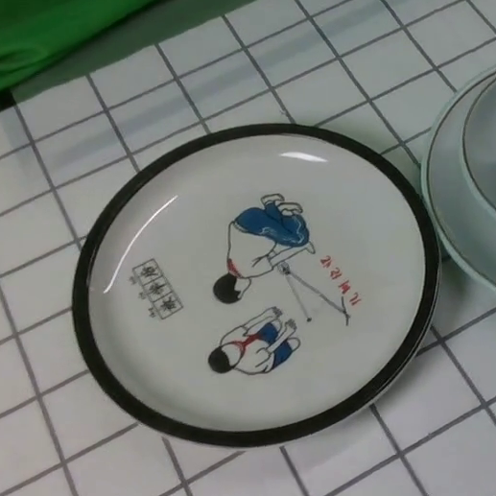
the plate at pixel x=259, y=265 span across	18.6 cm
